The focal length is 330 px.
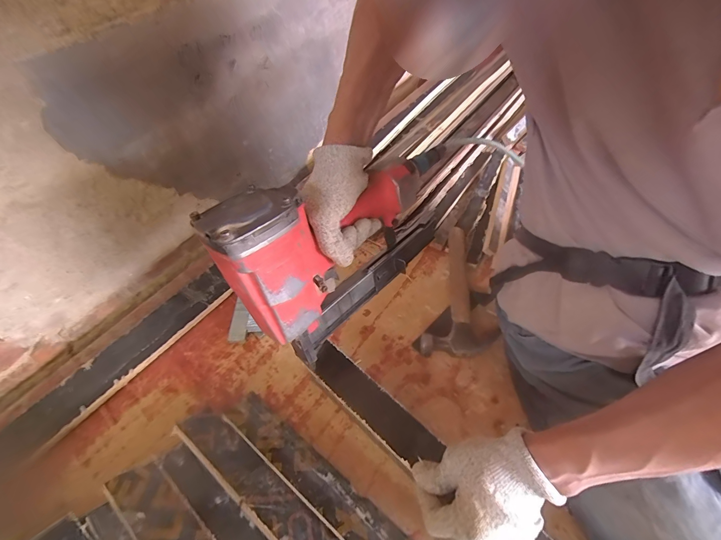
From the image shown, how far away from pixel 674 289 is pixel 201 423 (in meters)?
0.54

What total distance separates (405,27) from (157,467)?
1.819 feet

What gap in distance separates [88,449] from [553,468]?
560mm

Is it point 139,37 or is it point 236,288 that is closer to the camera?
point 236,288

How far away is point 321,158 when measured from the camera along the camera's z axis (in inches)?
13.21

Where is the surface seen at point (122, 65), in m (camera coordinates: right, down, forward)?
(-0.310, -0.266, 0.427)

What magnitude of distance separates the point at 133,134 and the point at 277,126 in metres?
0.29

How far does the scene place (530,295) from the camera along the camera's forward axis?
1.314 ft

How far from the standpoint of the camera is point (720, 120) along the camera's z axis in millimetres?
164

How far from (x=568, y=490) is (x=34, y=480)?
24.21 inches

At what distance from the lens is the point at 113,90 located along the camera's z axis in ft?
1.42

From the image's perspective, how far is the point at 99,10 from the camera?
384 mm

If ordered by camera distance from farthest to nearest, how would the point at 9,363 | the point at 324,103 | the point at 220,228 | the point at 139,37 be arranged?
the point at 324,103, the point at 9,363, the point at 139,37, the point at 220,228

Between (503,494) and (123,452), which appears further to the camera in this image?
(123,452)

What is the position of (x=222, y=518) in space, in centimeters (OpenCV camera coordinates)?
(-14.8, 26.6, 35.1)

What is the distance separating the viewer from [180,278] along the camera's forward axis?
609 millimetres

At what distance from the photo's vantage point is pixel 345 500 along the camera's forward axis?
376 mm

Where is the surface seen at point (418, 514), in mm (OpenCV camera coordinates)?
(70, 295, 394)

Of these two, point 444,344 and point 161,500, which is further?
point 444,344

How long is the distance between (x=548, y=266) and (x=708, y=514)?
27.2 centimetres

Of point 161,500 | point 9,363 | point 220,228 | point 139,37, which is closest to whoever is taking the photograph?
point 220,228

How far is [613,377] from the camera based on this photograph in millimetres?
363

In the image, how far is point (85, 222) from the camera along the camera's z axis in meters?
0.47
